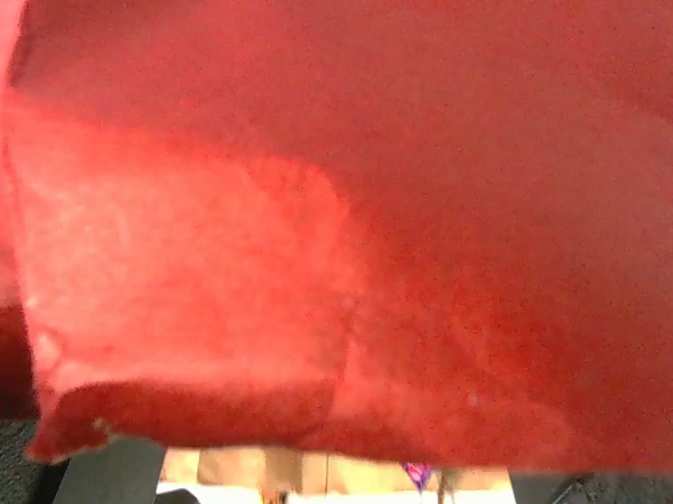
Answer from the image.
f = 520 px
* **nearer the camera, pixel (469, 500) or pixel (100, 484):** Pixel (100, 484)
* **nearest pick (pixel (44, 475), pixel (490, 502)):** Pixel (44, 475)
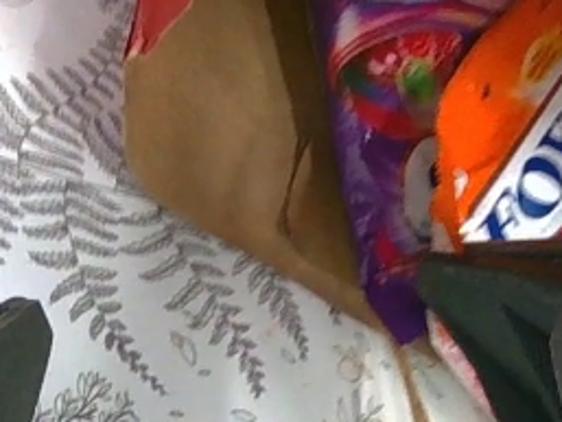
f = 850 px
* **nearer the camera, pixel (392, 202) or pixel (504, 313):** Pixel (504, 313)
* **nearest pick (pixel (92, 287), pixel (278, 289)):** Pixel (92, 287)
